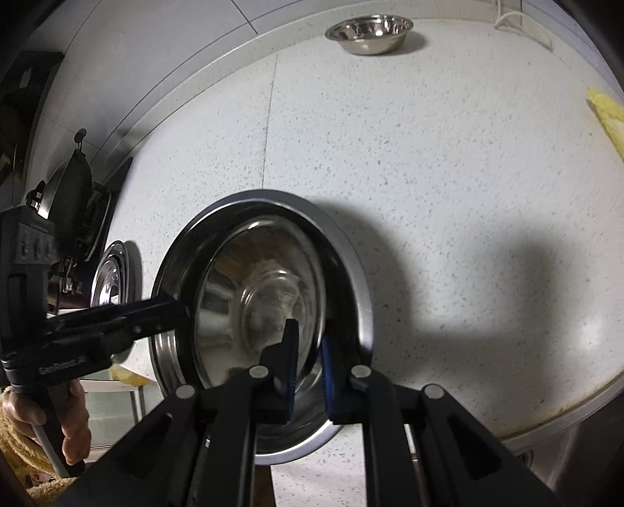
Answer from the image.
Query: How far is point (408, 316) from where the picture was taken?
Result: 5.5 inches
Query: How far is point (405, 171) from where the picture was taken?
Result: 6.6 inches
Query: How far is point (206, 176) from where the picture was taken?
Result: 10.3 inches
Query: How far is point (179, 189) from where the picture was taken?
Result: 11.1 inches
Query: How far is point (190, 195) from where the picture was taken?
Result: 10.4 inches
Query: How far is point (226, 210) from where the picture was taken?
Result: 6.1 inches
